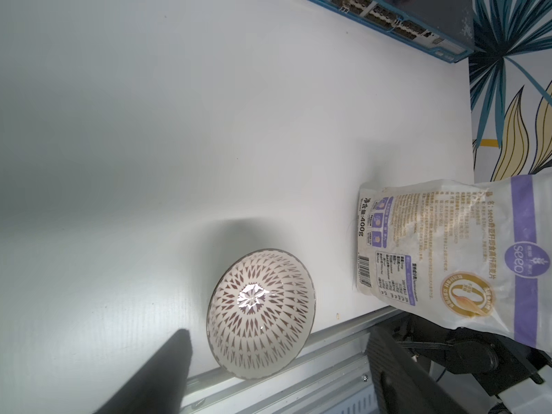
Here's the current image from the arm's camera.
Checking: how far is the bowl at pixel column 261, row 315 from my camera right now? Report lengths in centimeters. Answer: The depth is 26.4 centimeters.
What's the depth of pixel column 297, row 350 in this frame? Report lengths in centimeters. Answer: Pixel column 297, row 350 sits about 23.6 centimeters away.
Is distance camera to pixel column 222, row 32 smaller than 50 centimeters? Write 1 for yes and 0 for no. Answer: 1
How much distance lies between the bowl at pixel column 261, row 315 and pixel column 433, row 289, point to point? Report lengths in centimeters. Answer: Roughly 19.3 centimeters in a straight line.
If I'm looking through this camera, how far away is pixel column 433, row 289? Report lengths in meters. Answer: That's 0.253 meters.
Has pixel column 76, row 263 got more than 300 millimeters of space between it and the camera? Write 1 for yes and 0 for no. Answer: 0
